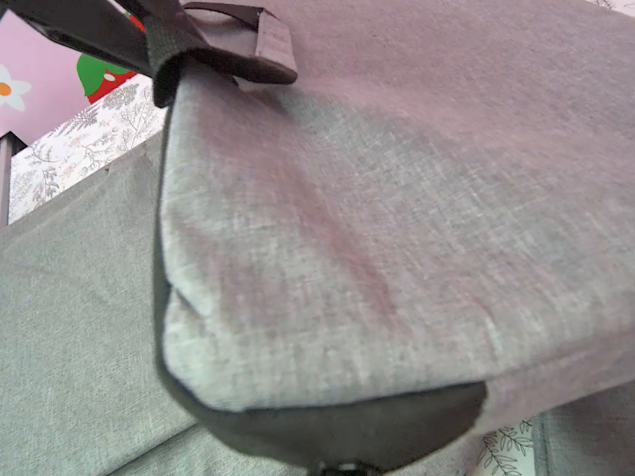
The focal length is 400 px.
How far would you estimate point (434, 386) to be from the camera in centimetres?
7.4

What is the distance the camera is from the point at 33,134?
669 mm

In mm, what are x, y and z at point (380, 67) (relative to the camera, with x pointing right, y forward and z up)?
(31, 195, 75)

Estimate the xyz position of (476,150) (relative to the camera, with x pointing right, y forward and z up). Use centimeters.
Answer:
(4.6, 11.5, 2.3)

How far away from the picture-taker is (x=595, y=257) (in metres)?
0.08

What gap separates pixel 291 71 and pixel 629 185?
11.5 centimetres

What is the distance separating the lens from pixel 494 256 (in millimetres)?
87

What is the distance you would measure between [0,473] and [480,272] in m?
0.26

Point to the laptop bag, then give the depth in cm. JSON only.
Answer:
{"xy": [480, 191], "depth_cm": 10.1}

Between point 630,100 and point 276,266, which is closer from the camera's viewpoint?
point 276,266

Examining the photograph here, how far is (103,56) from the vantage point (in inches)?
6.42

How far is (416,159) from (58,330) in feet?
0.83

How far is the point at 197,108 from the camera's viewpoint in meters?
0.12

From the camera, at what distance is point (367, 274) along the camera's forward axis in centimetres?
8.3

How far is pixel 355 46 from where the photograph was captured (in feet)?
0.70

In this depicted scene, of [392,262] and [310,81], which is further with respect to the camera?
[310,81]

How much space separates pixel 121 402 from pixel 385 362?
0.630 ft

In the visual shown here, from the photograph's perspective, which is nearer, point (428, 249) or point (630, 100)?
point (428, 249)
